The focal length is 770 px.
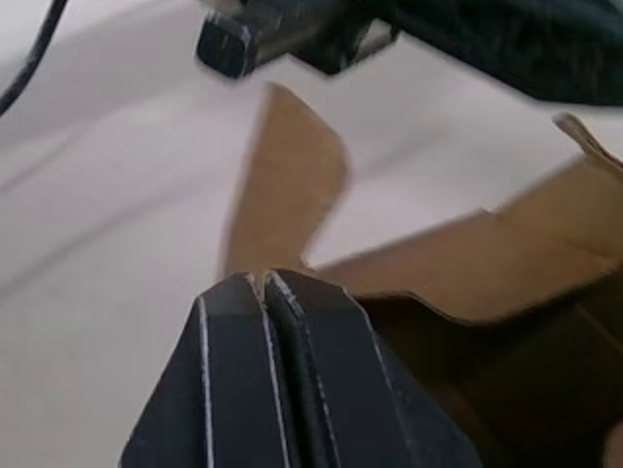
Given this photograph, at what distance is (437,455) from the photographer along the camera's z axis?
0.065m

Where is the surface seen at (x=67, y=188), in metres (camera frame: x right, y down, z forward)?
(-0.098, -0.018, 0.299)

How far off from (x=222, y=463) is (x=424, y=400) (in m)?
0.020

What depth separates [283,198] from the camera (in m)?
0.114

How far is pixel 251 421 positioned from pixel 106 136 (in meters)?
0.276

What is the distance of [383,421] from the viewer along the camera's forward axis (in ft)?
0.218

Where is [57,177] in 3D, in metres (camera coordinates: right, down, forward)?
(-0.103, -0.023, 0.304)

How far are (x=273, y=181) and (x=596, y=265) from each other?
2.88 inches

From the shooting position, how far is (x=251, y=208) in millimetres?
113

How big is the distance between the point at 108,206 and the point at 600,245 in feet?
0.621

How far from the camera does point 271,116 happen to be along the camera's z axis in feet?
0.402

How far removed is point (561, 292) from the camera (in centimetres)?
14.9

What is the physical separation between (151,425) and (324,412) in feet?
0.050

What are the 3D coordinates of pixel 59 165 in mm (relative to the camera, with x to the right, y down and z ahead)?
(-104, -29, 308)

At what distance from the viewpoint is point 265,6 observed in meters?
0.162

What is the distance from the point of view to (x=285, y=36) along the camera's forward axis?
16.5cm

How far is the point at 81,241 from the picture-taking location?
0.279 meters

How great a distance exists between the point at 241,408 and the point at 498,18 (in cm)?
13.7
